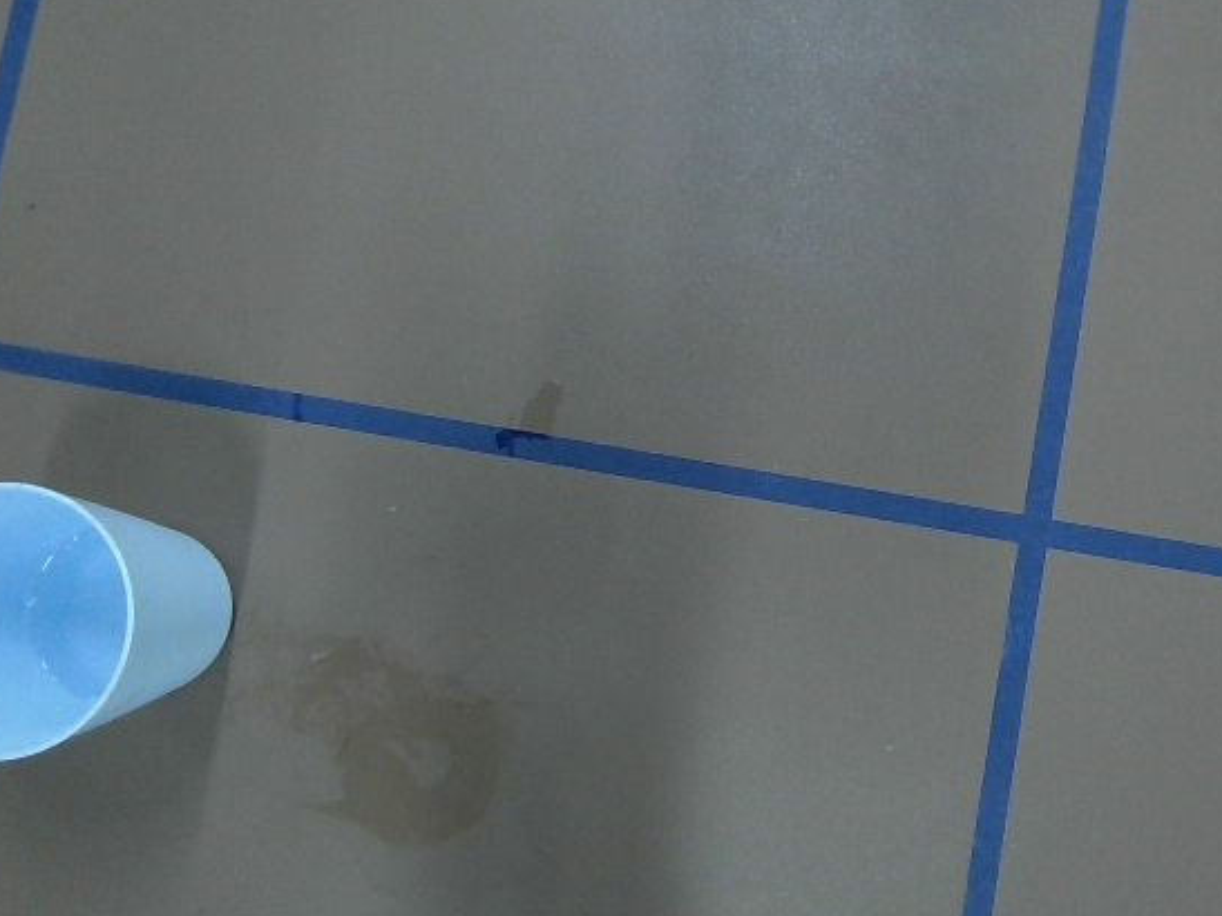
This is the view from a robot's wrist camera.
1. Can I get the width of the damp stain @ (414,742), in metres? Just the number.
0.079
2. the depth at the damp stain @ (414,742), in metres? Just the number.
0.362
